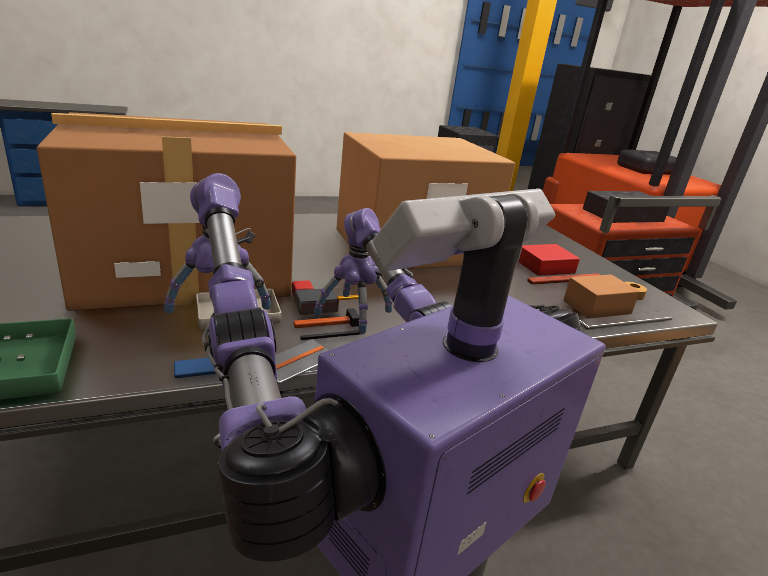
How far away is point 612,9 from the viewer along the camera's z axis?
6.183 metres

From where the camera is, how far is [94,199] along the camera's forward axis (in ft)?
4.952

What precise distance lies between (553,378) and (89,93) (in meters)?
5.393

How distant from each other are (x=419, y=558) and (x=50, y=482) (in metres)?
2.097

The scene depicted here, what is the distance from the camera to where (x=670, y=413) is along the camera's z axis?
115.70 inches

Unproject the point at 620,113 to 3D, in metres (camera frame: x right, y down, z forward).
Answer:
(2.315, -1.708, 5.014)

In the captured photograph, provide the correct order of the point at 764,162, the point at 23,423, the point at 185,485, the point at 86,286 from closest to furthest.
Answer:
the point at 23,423 → the point at 86,286 → the point at 185,485 → the point at 764,162

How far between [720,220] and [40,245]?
4.661 metres

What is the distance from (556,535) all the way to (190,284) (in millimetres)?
1743

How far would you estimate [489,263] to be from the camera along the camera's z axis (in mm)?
560

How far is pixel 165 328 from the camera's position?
63.25 inches

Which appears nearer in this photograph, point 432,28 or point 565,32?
point 432,28

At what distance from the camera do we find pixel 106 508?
197.5 cm

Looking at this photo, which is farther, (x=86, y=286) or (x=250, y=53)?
(x=250, y=53)

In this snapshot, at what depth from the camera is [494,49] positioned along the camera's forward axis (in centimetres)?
576.6

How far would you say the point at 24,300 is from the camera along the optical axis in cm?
165.9

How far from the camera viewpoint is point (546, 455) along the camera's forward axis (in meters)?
0.694

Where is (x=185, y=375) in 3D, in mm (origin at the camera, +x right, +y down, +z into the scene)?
(-541, 239, 1397)

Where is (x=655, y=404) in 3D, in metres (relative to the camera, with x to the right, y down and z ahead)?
(1.222, 0.524, 2.305)

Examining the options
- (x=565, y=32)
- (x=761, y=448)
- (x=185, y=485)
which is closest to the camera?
(x=185, y=485)

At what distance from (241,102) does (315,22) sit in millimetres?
1086

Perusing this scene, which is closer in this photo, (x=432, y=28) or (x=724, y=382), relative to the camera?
(x=724, y=382)

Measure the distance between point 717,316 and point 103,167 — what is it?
177.76 inches
